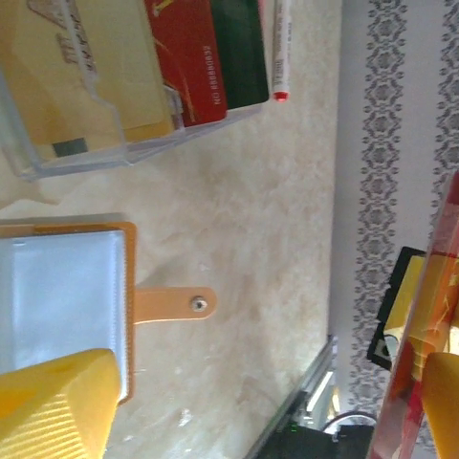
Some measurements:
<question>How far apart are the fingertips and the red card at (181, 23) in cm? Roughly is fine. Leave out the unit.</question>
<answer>15</answer>
